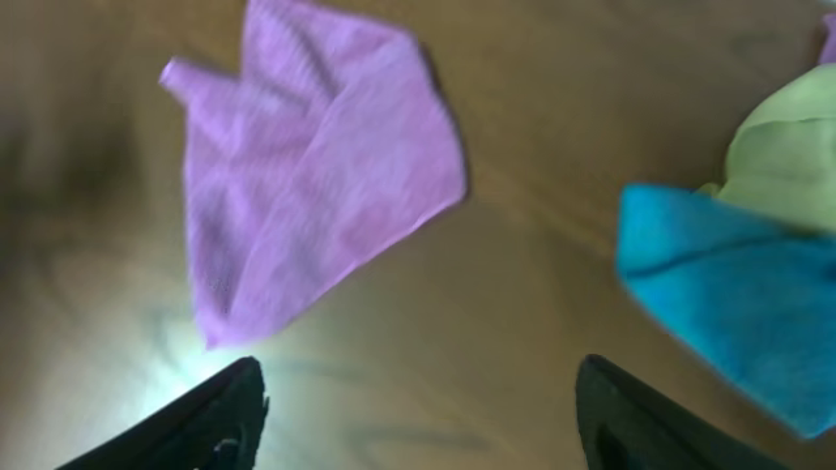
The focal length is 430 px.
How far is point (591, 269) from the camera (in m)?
0.367
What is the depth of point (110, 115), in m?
0.373
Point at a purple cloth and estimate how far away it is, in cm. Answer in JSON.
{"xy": [327, 165], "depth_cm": 36.2}
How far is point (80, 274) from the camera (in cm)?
35.0
